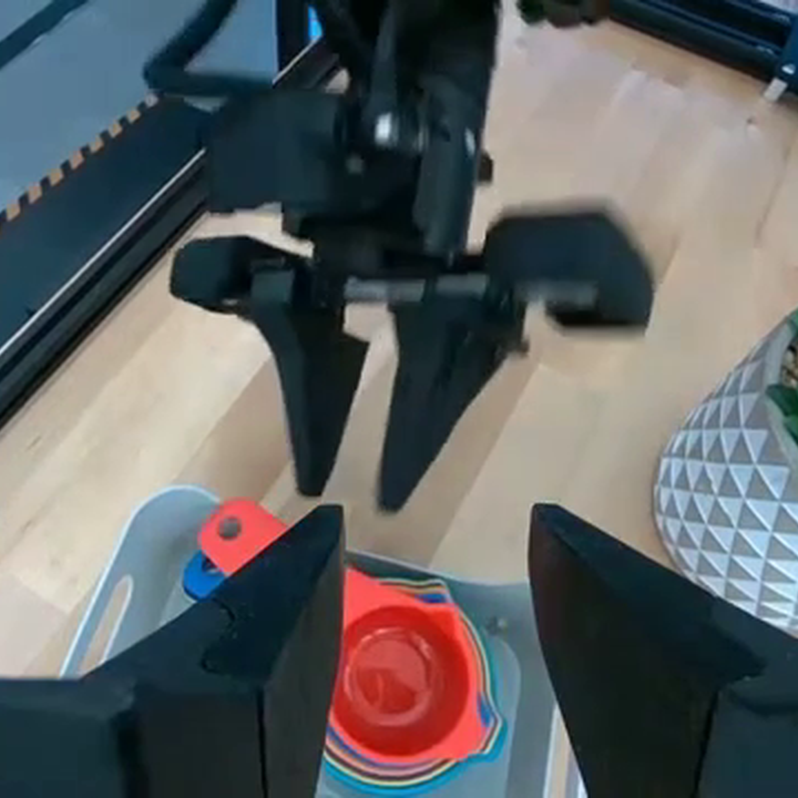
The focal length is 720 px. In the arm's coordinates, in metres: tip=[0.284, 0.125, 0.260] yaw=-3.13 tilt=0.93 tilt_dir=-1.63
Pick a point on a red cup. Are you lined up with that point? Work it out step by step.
Red cup: at (395, 679)
Spot straight below the gripper: (346, 737)
Error right in the picture ~ 0.020 m
Error up in the picture ~ 0.024 m
Picture right, in the arm's axes = (cos(yaw), sin(yaw)) = (cos(-3.13), sin(-3.13)) = (-1.000, -0.012)
Picture up, in the arm's axes = (-sin(yaw), cos(yaw)) = (0.012, -1.000)
Move = error right * picture right + error up * picture up = 0.020 * (-1.000, -0.012) + 0.024 * (0.012, -1.000) = (-0.020, -0.024) m
Target = tip + move = (0.284, 0.125) + (-0.020, -0.024) = (0.264, 0.101) m
Distance to move = sqrt((-0.020)**2 + (-0.024)**2) = 0.031 m
Lined up (within 0.02 m)? 0.031 >= 0.02, so no
